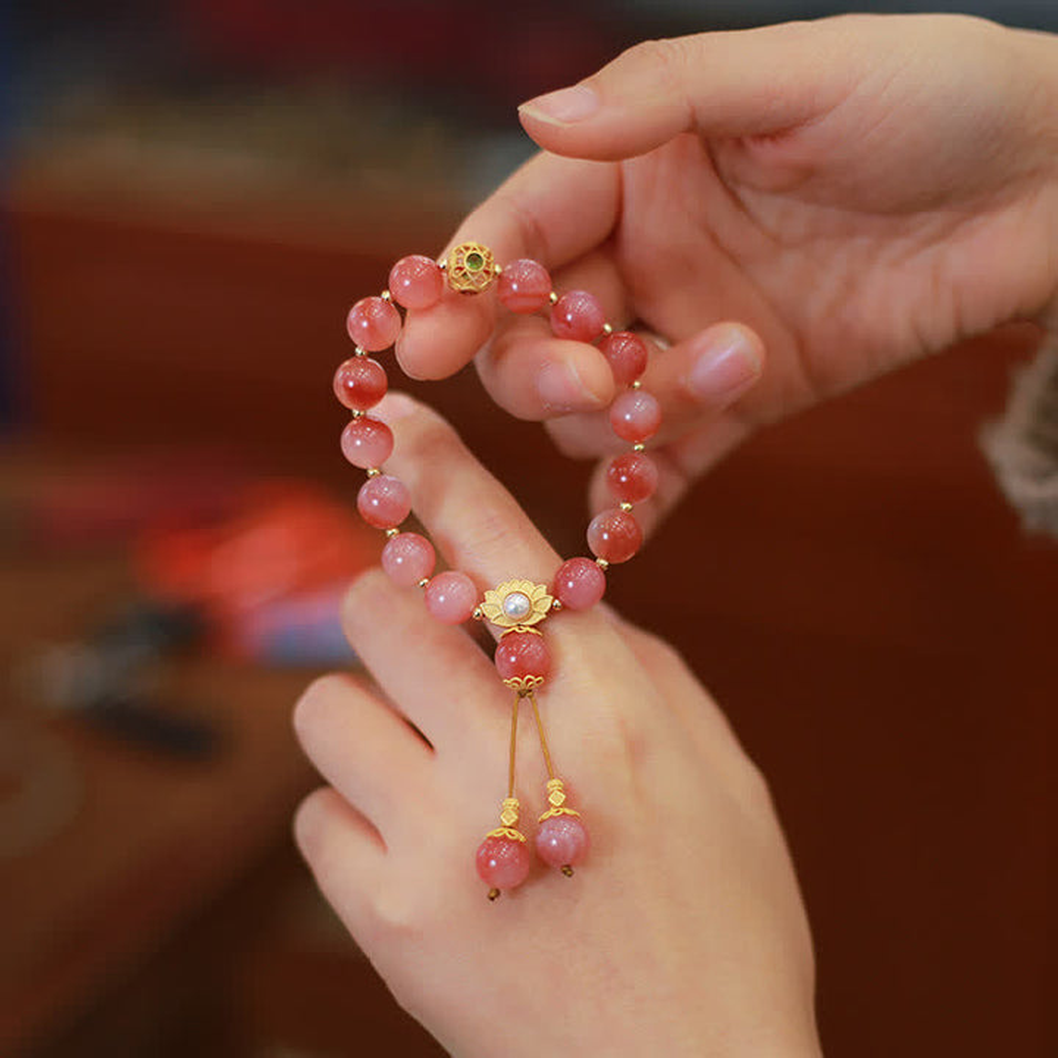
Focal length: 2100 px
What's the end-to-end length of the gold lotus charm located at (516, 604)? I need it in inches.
0.6 in
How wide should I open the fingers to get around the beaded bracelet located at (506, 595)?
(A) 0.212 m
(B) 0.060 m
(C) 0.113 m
B
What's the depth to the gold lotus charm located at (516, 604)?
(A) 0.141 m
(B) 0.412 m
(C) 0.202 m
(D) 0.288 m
B
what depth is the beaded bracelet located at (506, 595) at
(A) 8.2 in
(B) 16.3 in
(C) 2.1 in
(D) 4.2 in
B
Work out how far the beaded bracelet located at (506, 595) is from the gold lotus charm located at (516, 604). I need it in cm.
0.4 cm
